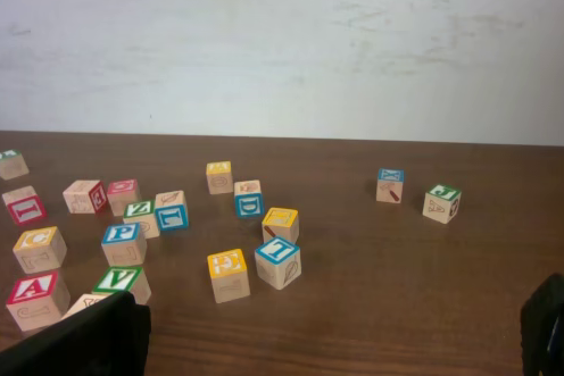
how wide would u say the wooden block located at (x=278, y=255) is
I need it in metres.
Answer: 0.046 meters
